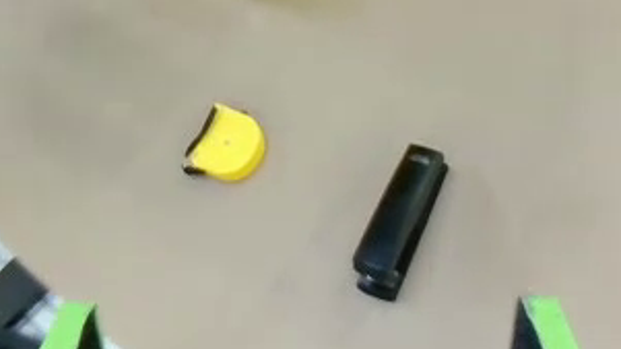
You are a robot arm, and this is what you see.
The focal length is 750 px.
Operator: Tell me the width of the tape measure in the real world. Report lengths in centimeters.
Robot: 5.9 cm
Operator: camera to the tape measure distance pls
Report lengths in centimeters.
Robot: I'd say 62.5 cm.
